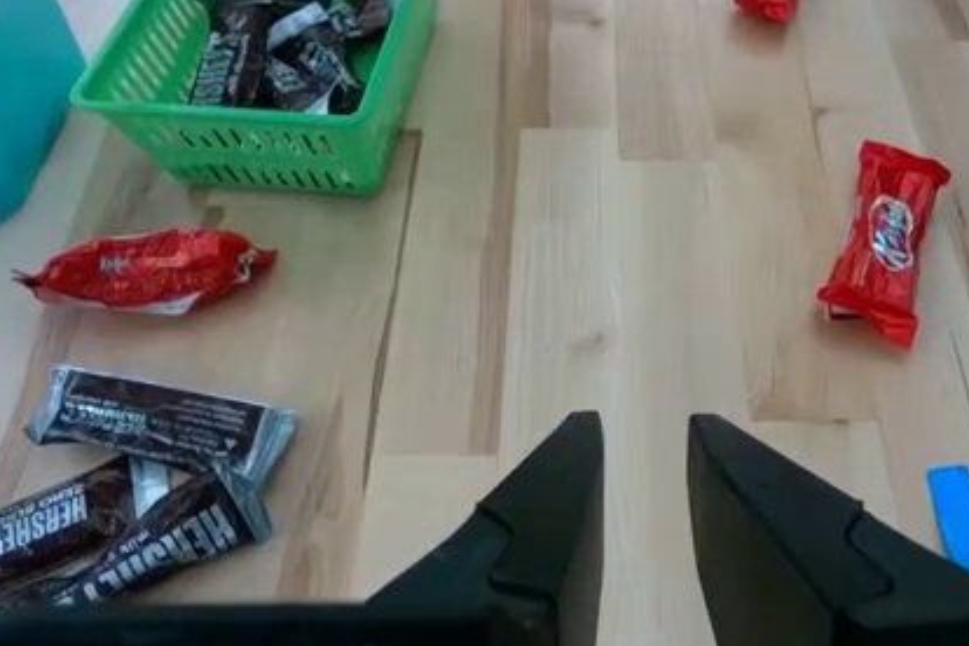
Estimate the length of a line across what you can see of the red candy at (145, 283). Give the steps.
Actual size ~ 2.9 cm
Opposite edges: (140, 235), (149, 312)
Size in pixels = sqrt((149 - 140)**2 + (312 - 235)**2) = 78 px
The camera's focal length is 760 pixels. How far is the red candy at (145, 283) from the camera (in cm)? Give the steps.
Distance = focal length * actual size / size in pixels = 760 * 2.9 / 78 = 28.3 cm
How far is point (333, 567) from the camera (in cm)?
23.8
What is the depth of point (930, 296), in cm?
29.0
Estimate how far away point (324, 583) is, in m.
0.236
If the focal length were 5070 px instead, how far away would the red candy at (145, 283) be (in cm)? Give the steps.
Distance = focal length * actual size / size in pixels = 5070 * 2.9 / 78 = 188.5 cm
